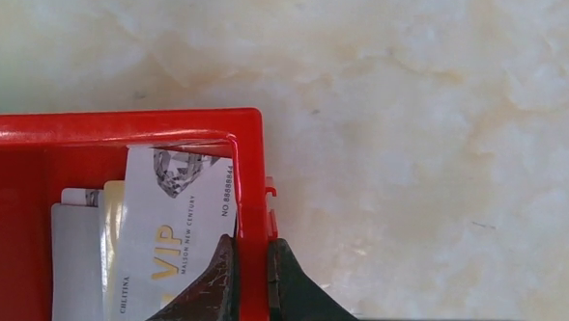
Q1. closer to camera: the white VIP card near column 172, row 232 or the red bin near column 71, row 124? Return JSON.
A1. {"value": "red bin"}

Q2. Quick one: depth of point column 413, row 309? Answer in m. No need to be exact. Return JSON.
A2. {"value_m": 0.22}

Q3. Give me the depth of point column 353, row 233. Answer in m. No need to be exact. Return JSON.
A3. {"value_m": 0.21}

